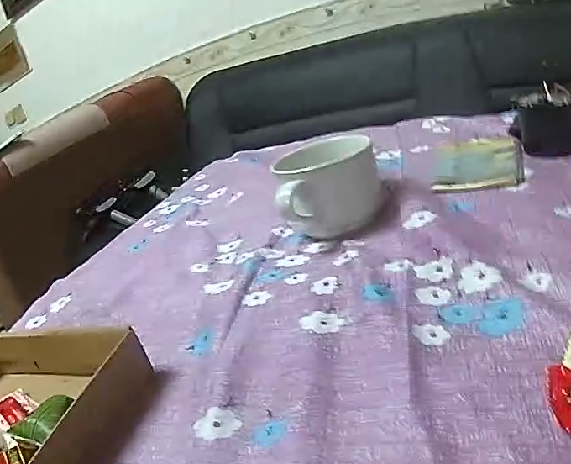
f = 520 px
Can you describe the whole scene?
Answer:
A table covered with a purple cloth patterned with white and blue flowers holds a white mug, an open cardboard box with small colourful items in it, and a dark container at the back right. A pale, blurry block-like object and part of something red are also on the table. Behind it are a black padded seat back, a brown piece of furniture and a pale wall.
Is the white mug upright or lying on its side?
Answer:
The white mug is standing upright.
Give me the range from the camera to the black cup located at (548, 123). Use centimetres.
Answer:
43.8
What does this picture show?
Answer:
It shows a white mug and a few other items on a table with a purple flowered cloth, in front of a black seat back.
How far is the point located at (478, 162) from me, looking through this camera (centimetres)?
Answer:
46.0
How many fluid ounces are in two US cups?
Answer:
16 fluid ounces
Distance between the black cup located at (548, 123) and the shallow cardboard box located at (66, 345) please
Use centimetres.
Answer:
45.2
